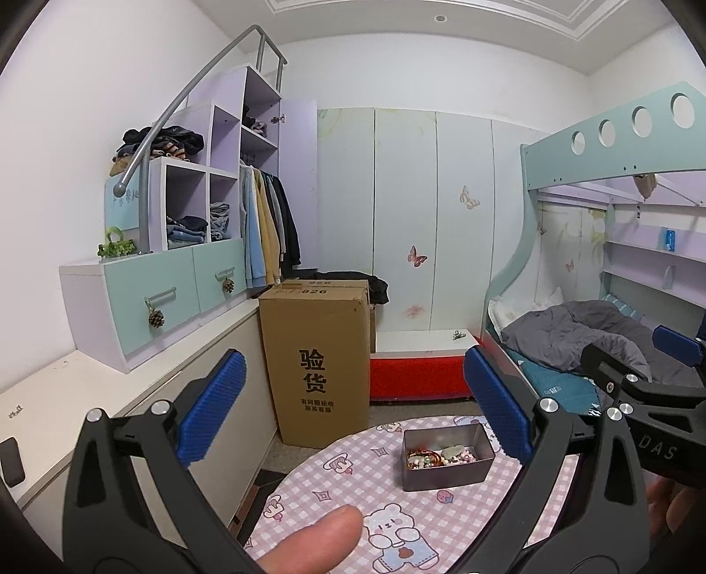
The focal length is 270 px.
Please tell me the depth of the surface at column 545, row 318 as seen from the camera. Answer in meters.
1.349 meters
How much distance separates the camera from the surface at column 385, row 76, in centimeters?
149.1 centimeters
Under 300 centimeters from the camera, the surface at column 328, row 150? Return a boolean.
true
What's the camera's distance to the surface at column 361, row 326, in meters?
1.048 meters
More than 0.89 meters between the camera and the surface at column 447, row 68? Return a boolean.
true
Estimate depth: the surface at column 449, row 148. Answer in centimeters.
154.3 centimeters
